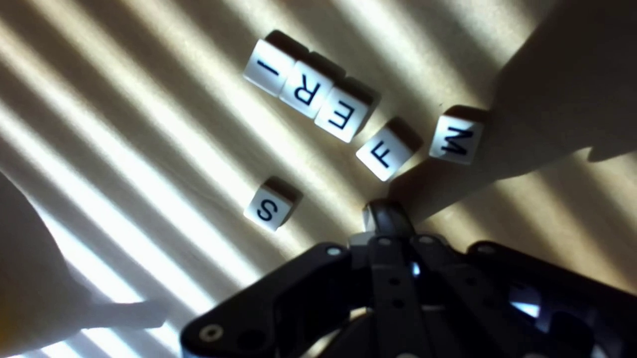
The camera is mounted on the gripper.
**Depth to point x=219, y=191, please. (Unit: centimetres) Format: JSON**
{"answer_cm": 18.4}

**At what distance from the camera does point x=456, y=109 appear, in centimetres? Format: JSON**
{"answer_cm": 15.7}

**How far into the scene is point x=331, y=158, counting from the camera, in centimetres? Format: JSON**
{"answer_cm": 17.1}

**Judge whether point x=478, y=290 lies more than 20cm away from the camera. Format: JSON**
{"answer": false}

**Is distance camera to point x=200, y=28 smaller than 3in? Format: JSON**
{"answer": false}

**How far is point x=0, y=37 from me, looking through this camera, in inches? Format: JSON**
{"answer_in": 6.9}

